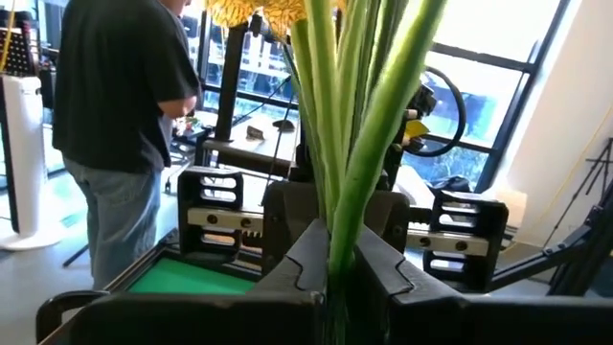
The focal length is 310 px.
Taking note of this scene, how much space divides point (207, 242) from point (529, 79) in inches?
120.61

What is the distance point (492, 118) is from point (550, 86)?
44.2 cm

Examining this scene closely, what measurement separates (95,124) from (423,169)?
261.1cm

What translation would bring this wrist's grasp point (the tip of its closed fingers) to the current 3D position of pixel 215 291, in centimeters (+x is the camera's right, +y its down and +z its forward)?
(-17.1, 17.8, 42.0)

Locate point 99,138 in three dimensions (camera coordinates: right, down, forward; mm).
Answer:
(-618, -113, 905)

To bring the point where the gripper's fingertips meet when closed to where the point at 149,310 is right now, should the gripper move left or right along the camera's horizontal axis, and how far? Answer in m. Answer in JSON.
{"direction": "left", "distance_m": 0.028}

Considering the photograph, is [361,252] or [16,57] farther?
[16,57]

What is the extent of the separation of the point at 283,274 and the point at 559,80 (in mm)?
3037

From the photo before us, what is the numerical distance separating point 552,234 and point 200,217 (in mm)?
3365

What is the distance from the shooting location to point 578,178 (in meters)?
2.508

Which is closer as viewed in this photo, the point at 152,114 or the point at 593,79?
the point at 152,114

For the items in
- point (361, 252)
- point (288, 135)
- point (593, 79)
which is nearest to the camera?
point (361, 252)

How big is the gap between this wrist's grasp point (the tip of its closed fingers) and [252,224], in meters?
0.085

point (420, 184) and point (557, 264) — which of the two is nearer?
point (557, 264)

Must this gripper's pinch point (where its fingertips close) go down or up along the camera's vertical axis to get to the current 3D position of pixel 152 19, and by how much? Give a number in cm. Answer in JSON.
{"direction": "up", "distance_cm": 45.0}

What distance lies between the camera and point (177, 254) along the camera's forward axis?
58.0 cm

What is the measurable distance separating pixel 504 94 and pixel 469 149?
517 millimetres

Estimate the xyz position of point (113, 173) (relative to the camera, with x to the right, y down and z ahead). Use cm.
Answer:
(-60.0, -0.9, 94.4)

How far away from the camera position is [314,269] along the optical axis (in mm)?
66

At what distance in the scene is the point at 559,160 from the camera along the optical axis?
249.0cm

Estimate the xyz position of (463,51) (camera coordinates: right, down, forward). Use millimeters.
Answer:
(1255, -1023, 2506)

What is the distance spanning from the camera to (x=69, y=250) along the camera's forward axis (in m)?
1.691

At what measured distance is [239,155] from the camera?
0.851 metres

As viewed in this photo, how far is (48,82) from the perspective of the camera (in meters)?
1.670

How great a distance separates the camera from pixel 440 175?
2.880 meters

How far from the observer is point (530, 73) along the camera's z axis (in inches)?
97.29

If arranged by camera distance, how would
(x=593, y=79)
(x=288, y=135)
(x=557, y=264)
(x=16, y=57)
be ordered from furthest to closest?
(x=593, y=79) > (x=16, y=57) > (x=288, y=135) > (x=557, y=264)
